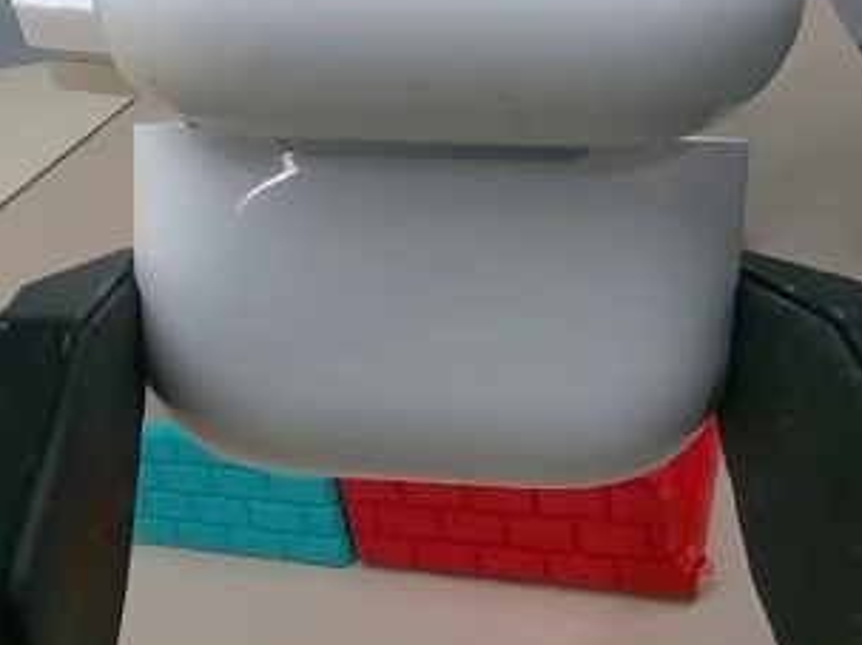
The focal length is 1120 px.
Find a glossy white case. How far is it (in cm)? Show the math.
Pixel: (465, 319)
Opposite edges: (144, 299), (730, 315)
Span in pixels = √((730 − 144)² + (315 − 299)²) = 586 px
Real span ≈ 4.7 cm
Depth = focal length × real span / span in pixels = 1120 × 4.7 / 586 = 9.0 cm
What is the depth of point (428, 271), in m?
0.09
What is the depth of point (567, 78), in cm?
7.6
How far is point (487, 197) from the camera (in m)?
0.09
